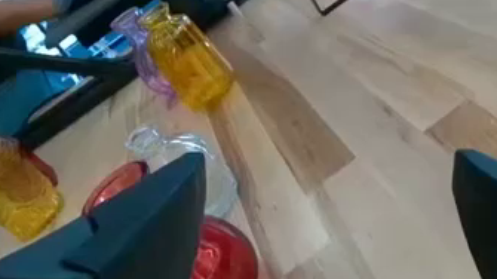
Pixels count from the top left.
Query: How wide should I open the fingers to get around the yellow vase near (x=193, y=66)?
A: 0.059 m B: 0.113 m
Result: A: 0.059 m
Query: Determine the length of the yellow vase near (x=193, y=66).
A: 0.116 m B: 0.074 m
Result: A: 0.116 m
